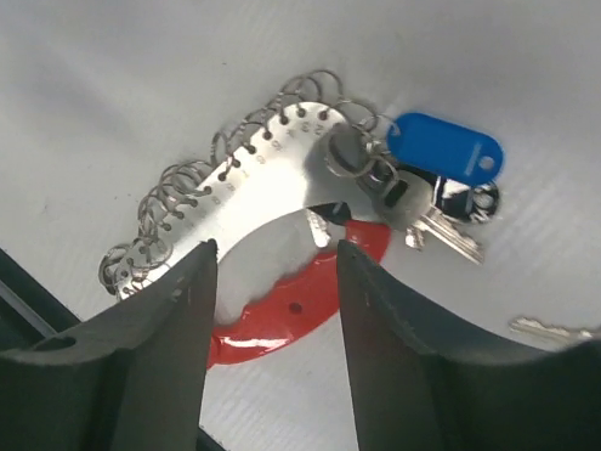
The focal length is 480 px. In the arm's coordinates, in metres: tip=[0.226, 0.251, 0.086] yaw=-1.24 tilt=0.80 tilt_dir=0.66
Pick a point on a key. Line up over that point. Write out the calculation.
Key: at (561, 333)
Spot straight below the gripper: (328, 214)
Offset right in the picture ≈ 0.100 m
Offset up in the picture ≈ -0.046 m
Picture right, in the arm's axes = (cos(yaw), sin(yaw)) = (cos(-1.24), sin(-1.24)) = (0.325, -0.946)
Picture up, in the arm's axes = (-sin(yaw), cos(yaw)) = (0.946, 0.325)
Move = offset right · picture right + offset up · picture up = 0.100 · (0.325, -0.946) + (-0.046) · (0.946, 0.325) = (-0.011, -0.110) m
New position = tip + move = (0.226, 0.251) + (-0.011, -0.110) = (0.215, 0.141) m
Distance to move = √((-0.011)² + (-0.110)²) = 0.111 m
Lined up before the move (within 0.02 m)? 0.111 ≥ 0.02, so no
